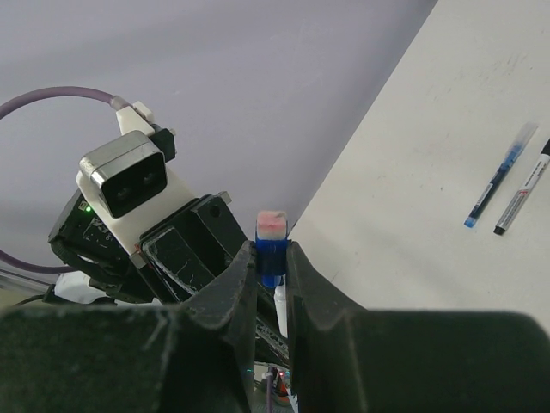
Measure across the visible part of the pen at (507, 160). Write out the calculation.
Real span ~ 14.4 cm
Edges: (466, 225), (532, 123)
Apparent span = sqrt((532 - 466)**2 + (225 - 123)**2) = 121 px
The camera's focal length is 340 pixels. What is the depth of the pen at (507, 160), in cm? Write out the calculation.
Depth = focal length * real span / apparent span = 340 * 14.4 / 121 = 40.5 cm
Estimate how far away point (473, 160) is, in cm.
44.4
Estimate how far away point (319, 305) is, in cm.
7.9
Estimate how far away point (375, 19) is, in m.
0.730
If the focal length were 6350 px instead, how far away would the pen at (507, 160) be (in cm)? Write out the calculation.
Depth = focal length * real span / apparent span = 6350 * 14.4 / 121 = 755.7 cm
